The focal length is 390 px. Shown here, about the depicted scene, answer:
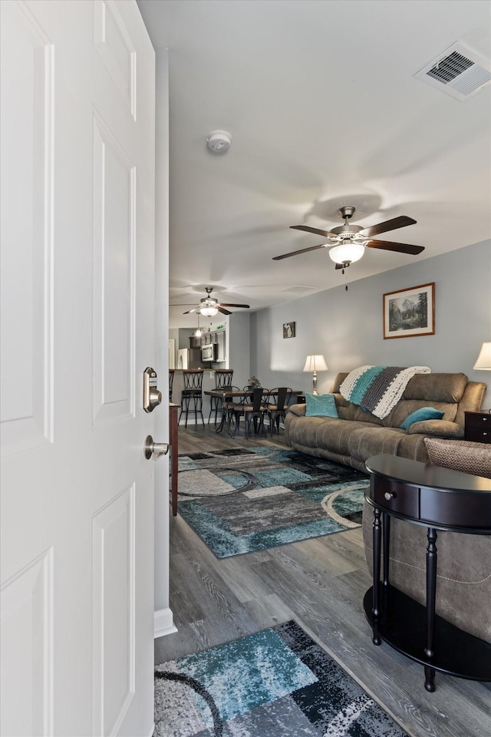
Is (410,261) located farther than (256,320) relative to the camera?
No

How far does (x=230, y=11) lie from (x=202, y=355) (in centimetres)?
1063

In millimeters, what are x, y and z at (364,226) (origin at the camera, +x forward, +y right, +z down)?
(3889, 1192, -1422)

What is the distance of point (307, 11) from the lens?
151cm

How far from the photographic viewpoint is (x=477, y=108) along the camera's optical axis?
2129mm

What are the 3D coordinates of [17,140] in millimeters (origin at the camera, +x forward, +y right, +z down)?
(510, -299, -299)

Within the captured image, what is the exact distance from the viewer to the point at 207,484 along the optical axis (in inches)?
150

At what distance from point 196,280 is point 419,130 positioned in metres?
4.12

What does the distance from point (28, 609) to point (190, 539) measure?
7.31 ft

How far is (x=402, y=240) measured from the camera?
14.0 ft

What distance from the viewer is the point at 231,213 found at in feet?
11.6

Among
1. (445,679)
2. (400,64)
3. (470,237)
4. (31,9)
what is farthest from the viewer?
(470,237)

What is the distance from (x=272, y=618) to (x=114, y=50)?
207cm

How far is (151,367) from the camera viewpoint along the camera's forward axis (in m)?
1.09

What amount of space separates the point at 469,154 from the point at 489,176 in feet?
1.39

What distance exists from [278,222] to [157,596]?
325 cm

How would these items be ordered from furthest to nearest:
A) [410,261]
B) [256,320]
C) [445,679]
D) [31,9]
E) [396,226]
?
[256,320]
[410,261]
[396,226]
[445,679]
[31,9]

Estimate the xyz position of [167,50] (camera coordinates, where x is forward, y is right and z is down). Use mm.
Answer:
(1706, -341, -1394)

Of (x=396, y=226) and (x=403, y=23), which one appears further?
(x=396, y=226)

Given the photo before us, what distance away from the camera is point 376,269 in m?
5.42

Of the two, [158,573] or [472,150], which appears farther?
[472,150]

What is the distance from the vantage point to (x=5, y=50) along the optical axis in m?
0.49

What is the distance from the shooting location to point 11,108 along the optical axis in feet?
1.64
